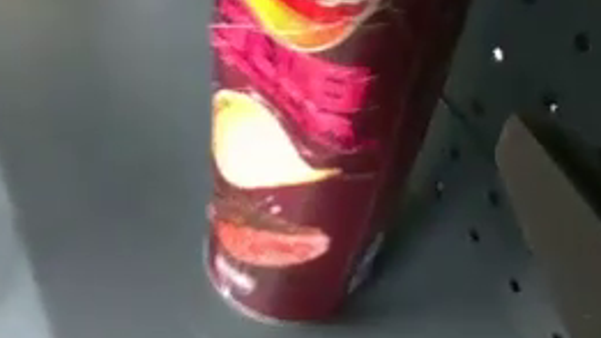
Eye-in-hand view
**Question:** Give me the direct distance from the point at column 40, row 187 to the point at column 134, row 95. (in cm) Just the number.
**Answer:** 7.0

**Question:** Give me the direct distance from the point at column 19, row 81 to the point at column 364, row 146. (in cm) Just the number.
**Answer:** 21.7

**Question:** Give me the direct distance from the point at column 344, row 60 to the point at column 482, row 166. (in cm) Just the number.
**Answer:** 12.1

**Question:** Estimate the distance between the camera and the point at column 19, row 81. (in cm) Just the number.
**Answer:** 36.7

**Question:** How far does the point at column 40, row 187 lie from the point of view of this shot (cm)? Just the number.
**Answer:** 33.3

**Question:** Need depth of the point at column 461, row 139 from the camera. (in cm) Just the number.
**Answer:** 30.7

